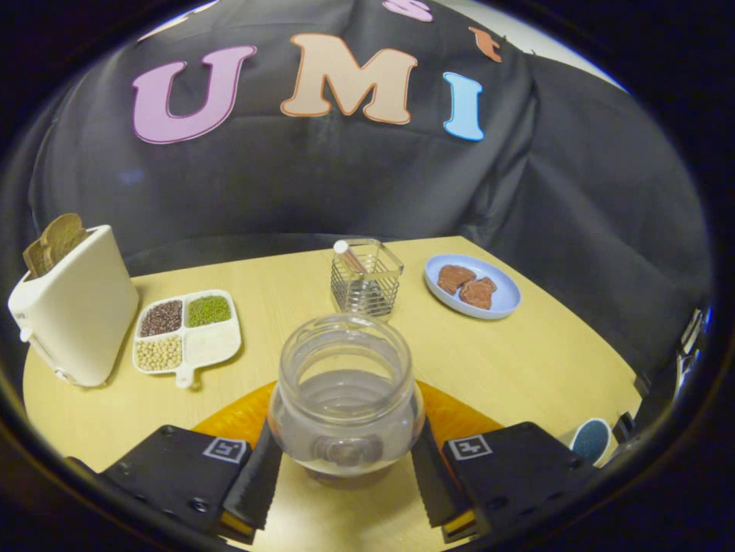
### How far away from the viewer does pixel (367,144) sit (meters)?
0.505m

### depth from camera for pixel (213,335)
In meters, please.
0.236m

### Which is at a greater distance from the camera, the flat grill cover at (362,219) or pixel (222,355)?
I don't see any flat grill cover in this image.

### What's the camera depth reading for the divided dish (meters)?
0.226m

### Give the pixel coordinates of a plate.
(504,295)

